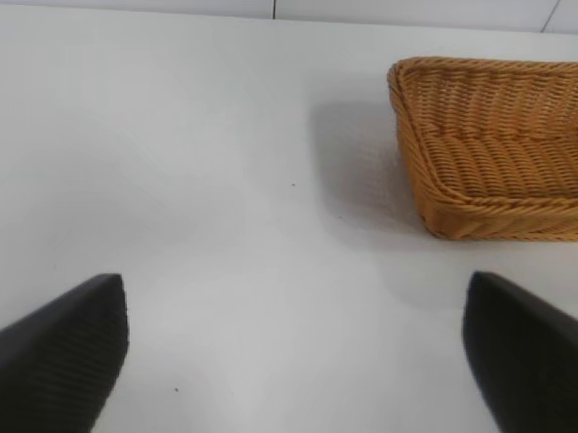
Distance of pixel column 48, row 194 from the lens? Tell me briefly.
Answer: Close to 456 mm.
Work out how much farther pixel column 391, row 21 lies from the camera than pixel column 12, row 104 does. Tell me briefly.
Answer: Looks like 158 mm.
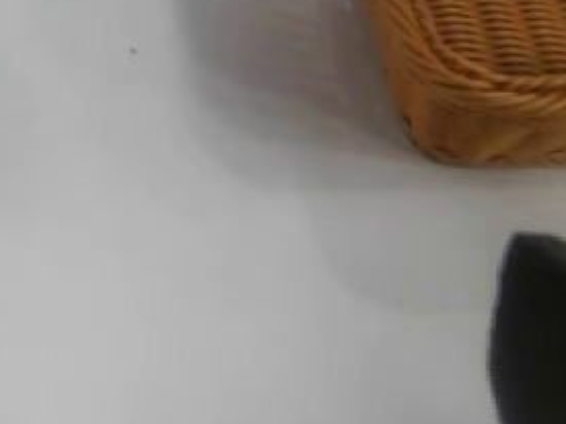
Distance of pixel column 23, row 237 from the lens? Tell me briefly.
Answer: Close to 413 mm.
